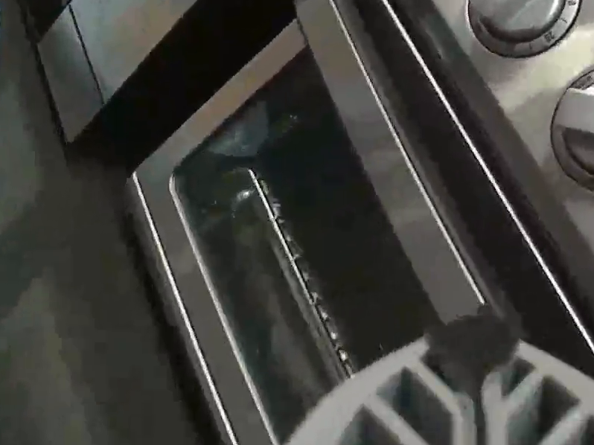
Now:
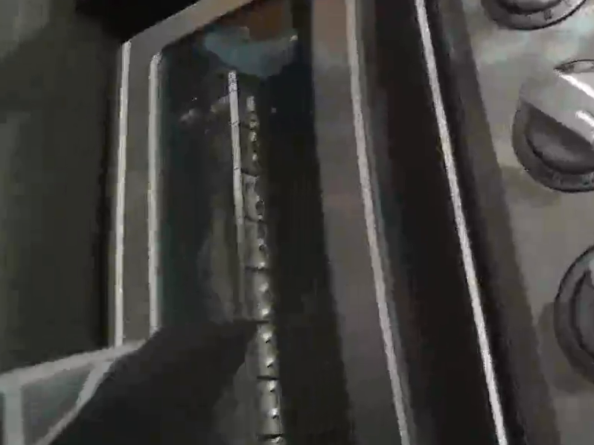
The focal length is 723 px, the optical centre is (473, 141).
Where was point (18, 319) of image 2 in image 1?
out of view
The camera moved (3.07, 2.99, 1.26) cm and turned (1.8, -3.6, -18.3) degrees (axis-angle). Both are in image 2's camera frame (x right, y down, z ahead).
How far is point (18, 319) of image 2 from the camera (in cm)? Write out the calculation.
In image 1: out of view, so can't triangulate
Depth by eye ≈ 34.0 cm
